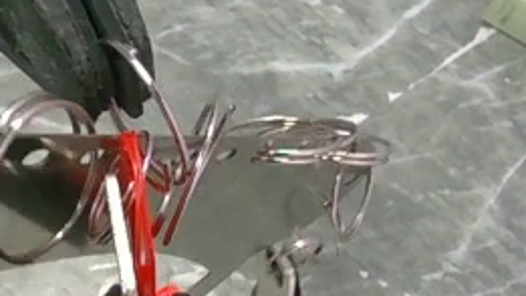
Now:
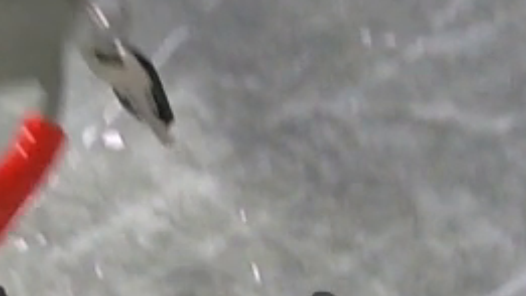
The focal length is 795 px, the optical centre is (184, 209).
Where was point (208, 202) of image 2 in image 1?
out of view
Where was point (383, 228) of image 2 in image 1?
out of view
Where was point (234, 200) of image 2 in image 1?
out of view
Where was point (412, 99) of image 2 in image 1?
out of view
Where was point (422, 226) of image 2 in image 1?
out of view
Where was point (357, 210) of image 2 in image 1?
out of view
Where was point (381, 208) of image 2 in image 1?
out of view
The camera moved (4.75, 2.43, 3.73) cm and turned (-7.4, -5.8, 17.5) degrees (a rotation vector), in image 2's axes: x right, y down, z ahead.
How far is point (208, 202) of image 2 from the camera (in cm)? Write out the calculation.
Match in image 1: out of view, so can't triangulate
Estimated depth ≈ 33.3 cm
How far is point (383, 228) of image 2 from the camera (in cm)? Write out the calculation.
Match in image 1: out of view, so can't triangulate
Estimated depth ≈ 32.2 cm
